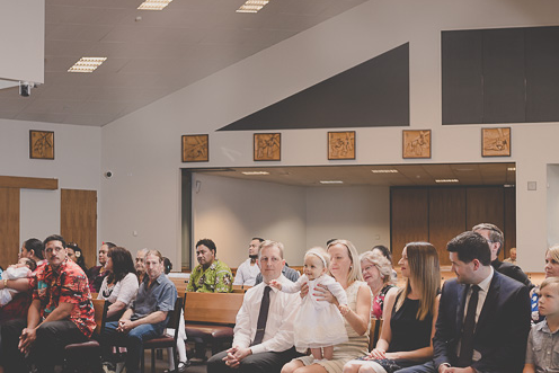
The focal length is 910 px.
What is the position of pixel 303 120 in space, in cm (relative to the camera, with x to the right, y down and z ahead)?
(41, -111, 1531)

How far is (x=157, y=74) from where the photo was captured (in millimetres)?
15202

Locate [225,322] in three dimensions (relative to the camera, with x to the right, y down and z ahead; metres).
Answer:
(-0.49, 1.24, 8.23)

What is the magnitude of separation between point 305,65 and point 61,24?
4.37m

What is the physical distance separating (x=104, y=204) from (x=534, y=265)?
7736mm

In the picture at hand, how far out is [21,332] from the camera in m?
7.20

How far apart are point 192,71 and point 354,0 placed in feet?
9.73

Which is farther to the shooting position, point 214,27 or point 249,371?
point 214,27

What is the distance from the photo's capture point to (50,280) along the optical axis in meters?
7.35

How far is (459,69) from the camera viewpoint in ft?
47.9

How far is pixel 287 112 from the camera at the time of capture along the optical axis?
15403 mm

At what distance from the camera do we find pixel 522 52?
1431cm

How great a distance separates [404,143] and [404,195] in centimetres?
467

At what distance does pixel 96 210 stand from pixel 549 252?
41.8ft

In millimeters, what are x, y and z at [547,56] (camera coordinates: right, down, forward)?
(4161, -2009, 14216)

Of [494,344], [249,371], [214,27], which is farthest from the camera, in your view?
[214,27]

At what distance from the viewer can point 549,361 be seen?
4387mm

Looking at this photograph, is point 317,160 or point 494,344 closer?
point 494,344

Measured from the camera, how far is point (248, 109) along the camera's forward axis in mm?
15611

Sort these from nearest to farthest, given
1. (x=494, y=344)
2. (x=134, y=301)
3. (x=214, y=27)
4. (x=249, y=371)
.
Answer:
(x=494, y=344), (x=249, y=371), (x=134, y=301), (x=214, y=27)

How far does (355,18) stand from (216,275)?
711cm

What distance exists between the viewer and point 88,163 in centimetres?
1675
